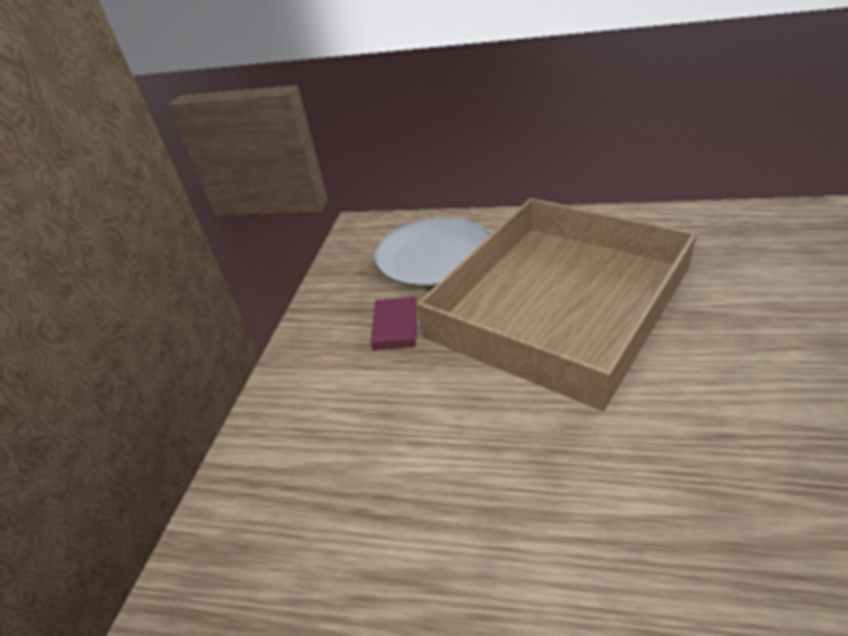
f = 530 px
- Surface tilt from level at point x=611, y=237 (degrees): 90
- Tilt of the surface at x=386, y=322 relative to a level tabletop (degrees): 0
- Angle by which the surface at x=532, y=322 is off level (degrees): 0
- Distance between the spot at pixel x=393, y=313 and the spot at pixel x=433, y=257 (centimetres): 16.7
